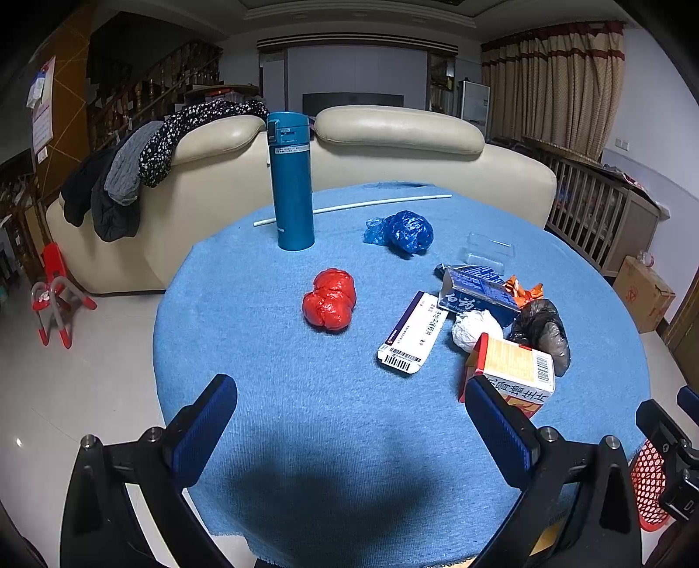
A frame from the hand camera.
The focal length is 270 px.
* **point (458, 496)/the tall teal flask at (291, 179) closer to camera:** point (458, 496)
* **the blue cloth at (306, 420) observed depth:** 22.1 cm
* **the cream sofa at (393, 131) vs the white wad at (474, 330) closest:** the white wad
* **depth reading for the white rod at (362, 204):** 65.1 cm
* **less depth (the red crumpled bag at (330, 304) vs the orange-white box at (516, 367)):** the orange-white box
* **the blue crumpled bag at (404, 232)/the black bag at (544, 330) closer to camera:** the black bag
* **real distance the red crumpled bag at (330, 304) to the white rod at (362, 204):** 43.6 cm
